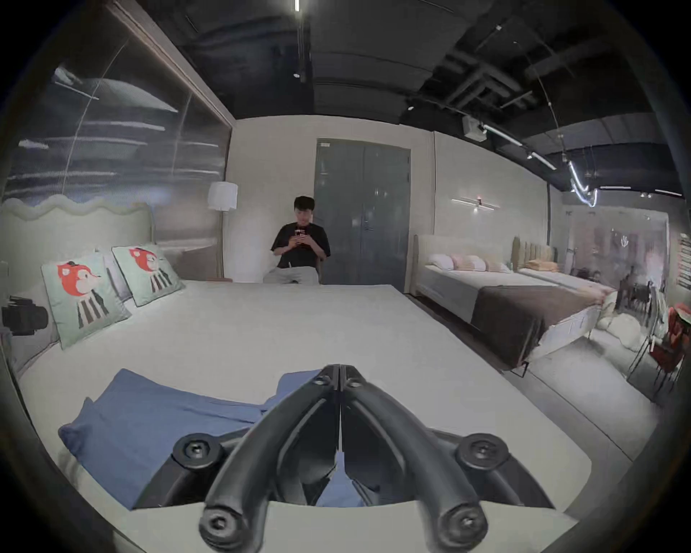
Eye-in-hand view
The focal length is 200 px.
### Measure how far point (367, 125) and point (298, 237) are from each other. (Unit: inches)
91.9 inches

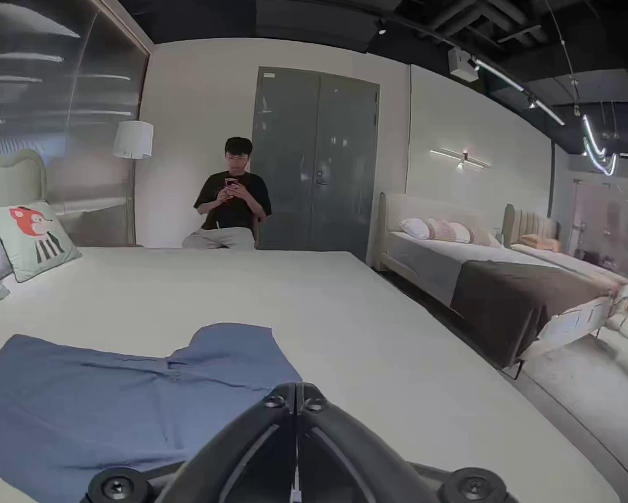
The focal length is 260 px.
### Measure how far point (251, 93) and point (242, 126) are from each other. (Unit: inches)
16.3 inches

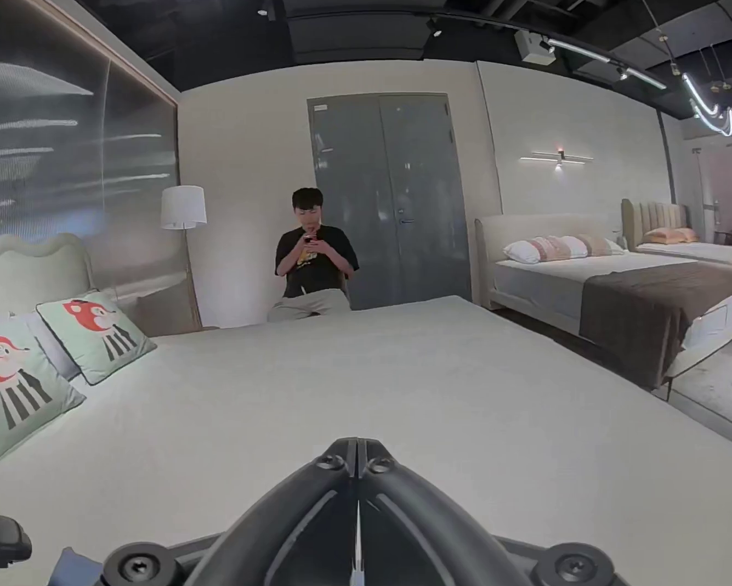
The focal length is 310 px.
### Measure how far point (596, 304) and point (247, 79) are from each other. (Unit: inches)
142.7 inches

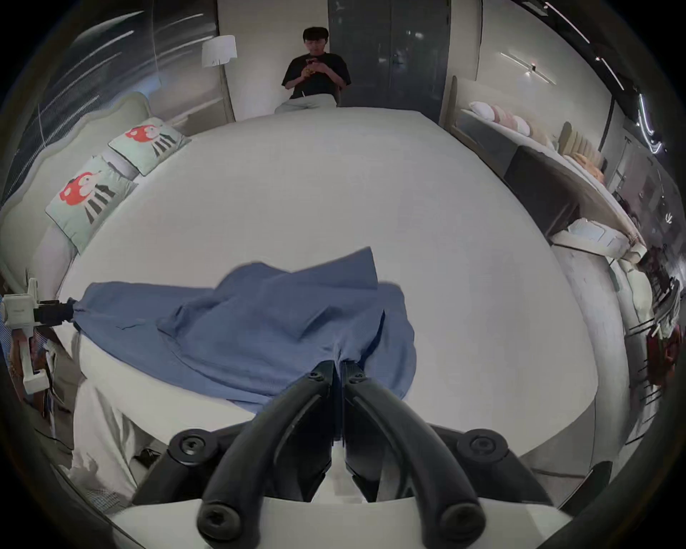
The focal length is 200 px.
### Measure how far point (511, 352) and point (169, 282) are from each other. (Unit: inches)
19.3 inches

